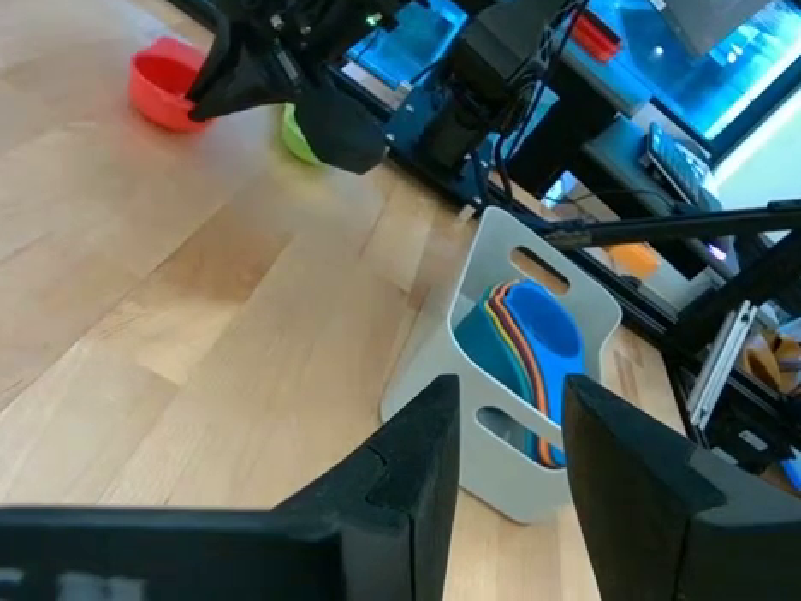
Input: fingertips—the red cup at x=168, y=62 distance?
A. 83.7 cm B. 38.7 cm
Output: B
